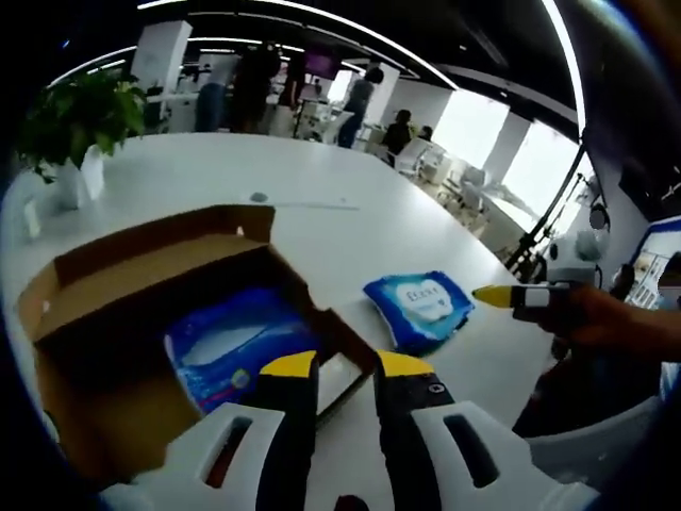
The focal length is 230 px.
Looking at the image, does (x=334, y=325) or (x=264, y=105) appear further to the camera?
(x=264, y=105)

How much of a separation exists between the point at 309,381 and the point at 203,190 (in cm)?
47.2

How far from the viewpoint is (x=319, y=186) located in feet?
1.881

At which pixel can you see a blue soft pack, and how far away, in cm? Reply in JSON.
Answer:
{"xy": [239, 346], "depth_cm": 15.5}

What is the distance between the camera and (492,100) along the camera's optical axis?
3499mm

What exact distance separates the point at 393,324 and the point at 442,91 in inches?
252.95

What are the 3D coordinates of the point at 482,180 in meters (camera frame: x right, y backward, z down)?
(2.477, -3.462, -1.361)

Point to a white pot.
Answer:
(92,175)

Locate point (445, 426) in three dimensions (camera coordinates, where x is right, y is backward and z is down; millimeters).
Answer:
(26, -43, 46)

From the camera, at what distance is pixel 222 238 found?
250 mm

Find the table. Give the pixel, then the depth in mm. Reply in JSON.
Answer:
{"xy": [320, 181], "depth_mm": 608}

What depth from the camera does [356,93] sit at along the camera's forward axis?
2.556 meters

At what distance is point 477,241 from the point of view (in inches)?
27.19

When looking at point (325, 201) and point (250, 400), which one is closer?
point (250, 400)

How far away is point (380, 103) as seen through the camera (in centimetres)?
528.9

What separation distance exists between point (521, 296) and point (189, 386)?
32.7cm

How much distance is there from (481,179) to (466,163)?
0.822 metres

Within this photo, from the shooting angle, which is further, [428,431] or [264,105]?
[264,105]

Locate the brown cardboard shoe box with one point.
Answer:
(128, 286)

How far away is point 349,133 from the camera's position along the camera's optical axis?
2.813 meters

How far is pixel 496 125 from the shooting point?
11.868 feet
